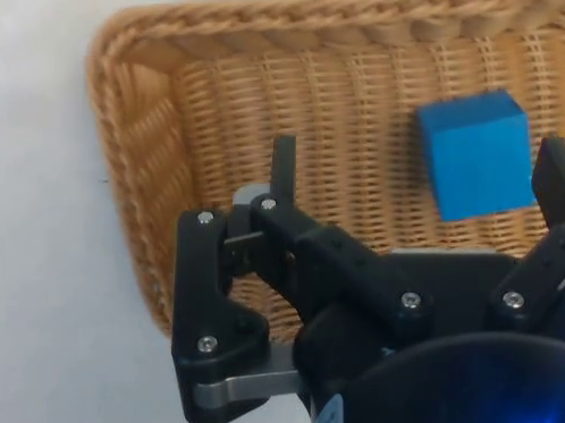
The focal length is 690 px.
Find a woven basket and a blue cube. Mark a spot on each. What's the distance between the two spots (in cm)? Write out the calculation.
Woven basket: at (141, 112), depth ≈ 35.7 cm
Blue cube: at (475, 153), depth ≈ 35.2 cm
Gap across the image ≈ 17.3 cm
Depth gap = 35.7 - 35.2 = 0.5 cm
Straight-line distance = √(gap across the image² + depth gap²) = √(17.3² + 0.5²) = 17.3 cm
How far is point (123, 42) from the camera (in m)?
0.32
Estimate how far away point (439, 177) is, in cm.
35.8
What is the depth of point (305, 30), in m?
0.33
